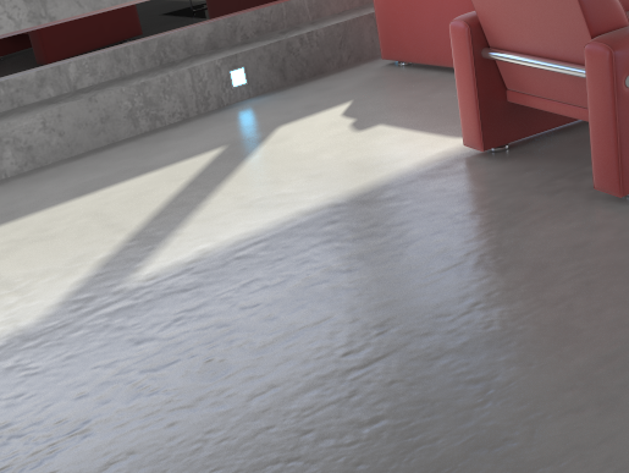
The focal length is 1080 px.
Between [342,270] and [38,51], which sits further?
[38,51]

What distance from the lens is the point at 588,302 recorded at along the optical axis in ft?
11.8

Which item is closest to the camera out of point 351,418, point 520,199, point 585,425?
point 585,425

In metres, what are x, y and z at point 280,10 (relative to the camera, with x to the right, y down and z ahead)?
(-0.23, -1.55, 7.55)

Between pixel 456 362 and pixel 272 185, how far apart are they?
2.19 metres

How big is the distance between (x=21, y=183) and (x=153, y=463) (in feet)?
11.1

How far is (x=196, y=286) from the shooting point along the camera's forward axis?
4322 millimetres

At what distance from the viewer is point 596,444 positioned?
9.26 ft

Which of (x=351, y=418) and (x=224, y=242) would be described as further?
(x=224, y=242)

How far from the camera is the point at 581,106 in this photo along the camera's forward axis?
183 inches

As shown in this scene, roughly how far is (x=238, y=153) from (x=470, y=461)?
3409 millimetres

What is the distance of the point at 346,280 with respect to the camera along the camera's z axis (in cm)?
412

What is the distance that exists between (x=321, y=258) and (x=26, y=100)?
2.99 m

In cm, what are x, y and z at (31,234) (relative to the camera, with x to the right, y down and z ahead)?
(-136, -1, 529)

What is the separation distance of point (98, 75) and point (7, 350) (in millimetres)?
3146

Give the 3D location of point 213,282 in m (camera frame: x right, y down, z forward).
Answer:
(-0.40, 0.19, 4.33)

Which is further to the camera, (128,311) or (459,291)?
(128,311)

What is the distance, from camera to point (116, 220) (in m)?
5.26

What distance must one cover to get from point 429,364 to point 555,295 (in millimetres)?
591

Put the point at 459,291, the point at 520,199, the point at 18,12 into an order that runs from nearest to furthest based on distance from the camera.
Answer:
the point at 459,291
the point at 520,199
the point at 18,12

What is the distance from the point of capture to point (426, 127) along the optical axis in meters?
5.84

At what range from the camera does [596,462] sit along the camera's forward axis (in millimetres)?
2745

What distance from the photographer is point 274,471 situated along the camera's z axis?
298cm
